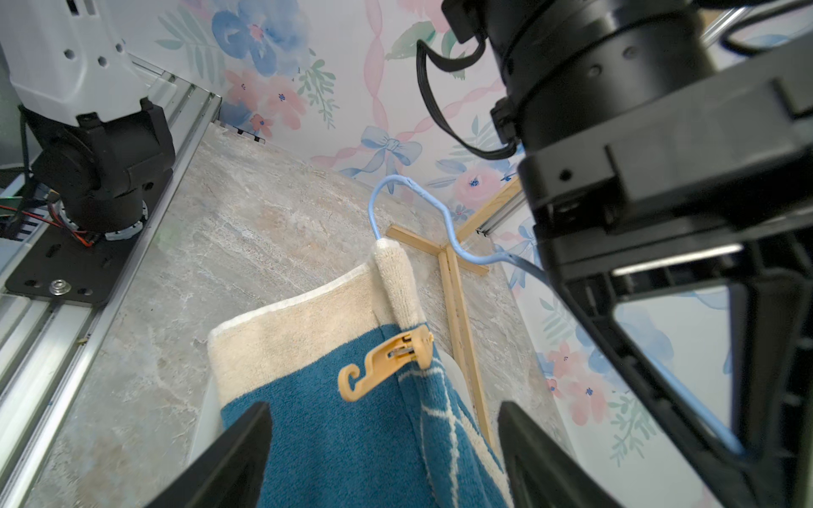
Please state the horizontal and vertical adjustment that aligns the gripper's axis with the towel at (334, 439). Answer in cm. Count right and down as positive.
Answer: (-3.4, 8.6)
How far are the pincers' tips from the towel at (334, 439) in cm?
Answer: 10.4
